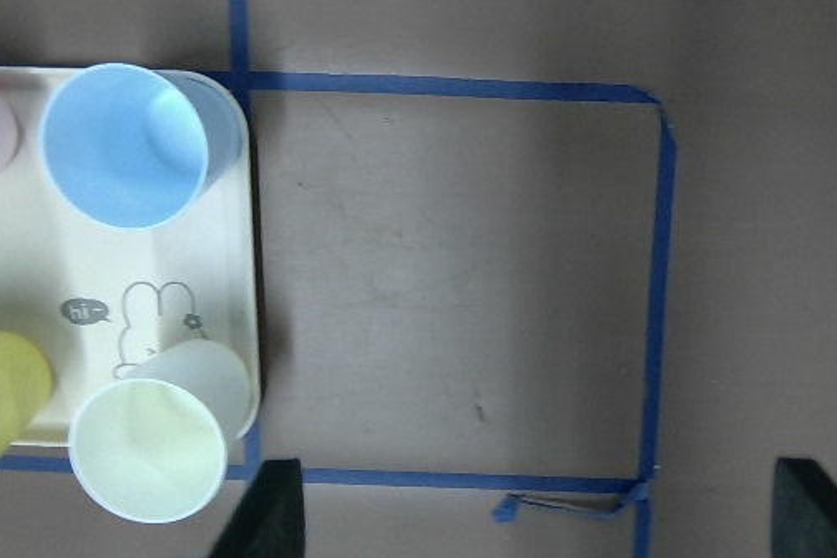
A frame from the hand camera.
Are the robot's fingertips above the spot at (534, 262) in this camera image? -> No
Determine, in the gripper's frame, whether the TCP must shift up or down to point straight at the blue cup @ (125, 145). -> Up
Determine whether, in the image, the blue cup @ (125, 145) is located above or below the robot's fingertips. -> Above
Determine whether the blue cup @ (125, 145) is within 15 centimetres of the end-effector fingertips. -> No
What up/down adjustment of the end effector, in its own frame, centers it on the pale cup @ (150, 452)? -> 11.3 centimetres down
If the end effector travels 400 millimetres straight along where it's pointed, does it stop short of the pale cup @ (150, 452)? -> No
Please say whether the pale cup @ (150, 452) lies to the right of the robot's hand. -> No
